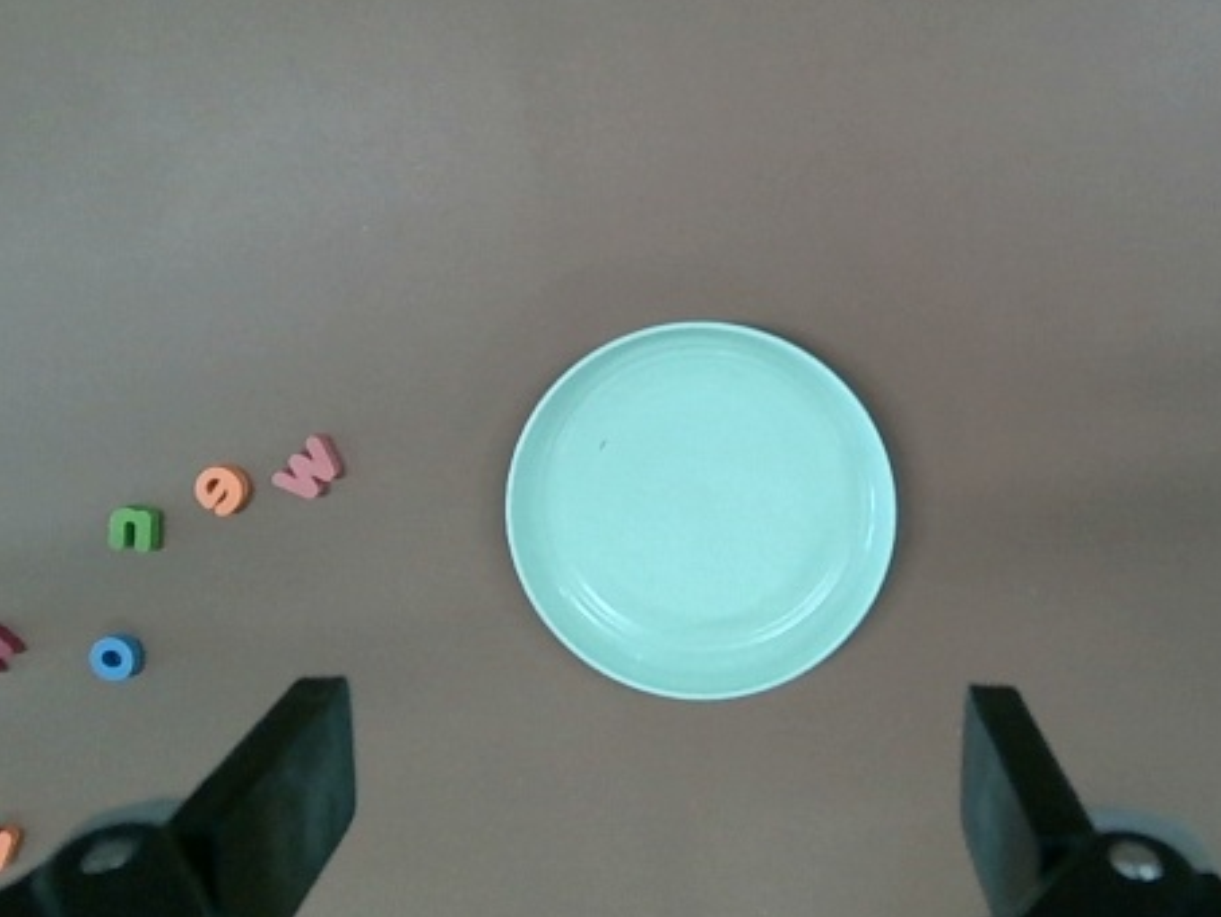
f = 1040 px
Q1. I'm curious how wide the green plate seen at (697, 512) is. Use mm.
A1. approx. 199 mm

